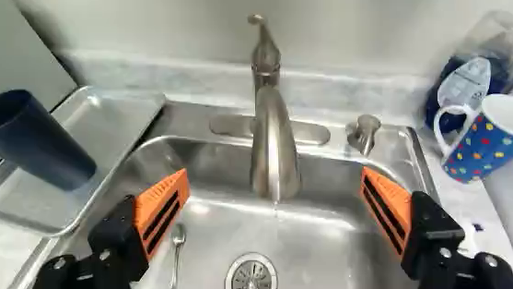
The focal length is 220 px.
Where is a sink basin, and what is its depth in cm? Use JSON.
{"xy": [316, 253], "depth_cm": 50.4}
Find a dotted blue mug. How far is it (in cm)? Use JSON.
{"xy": [507, 126], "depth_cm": 30.4}
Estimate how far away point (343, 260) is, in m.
0.490
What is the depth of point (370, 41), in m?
0.412
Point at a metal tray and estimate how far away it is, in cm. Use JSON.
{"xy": [105, 121], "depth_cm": 50.1}
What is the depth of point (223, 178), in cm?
54.7
